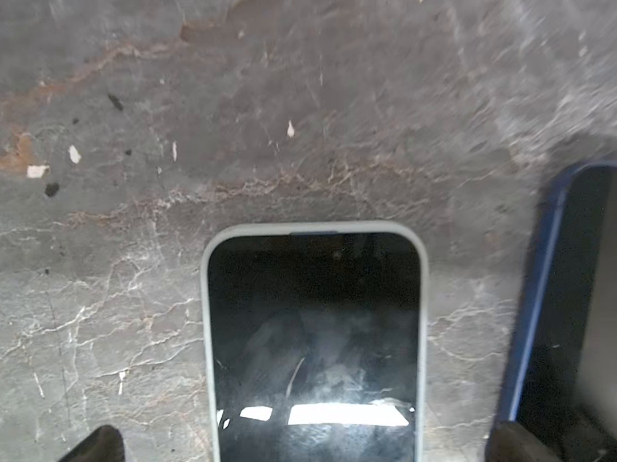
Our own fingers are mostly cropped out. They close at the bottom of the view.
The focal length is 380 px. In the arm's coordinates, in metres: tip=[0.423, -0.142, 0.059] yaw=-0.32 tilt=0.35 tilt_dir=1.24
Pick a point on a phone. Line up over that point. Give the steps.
Phone: at (313, 292)
Where the gripper would land: (302, 365)
Error right in the image ≈ 0.004 m
Error up in the image ≈ 0.026 m
Image right, in the arm's axes = (cos(yaw), sin(yaw)) = (cos(-0.32), sin(-0.32)) = (0.949, -0.315)
Image up, in the arm's axes = (-sin(yaw), cos(yaw)) = (0.315, 0.949)
Move = error right * image right + error up * image up = 0.004 * (0.949, -0.315) + 0.026 * (0.315, 0.949) = (0.012, 0.023) m
Goal = tip + move = (0.423, -0.142) + (0.012, 0.023) = (0.435, -0.119) m
Distance to move = sqrt(0.012^2 + 0.023^2) = 0.026 m
Lined up before the move (within 0.02 m)? 0.026 >= 0.02, so no
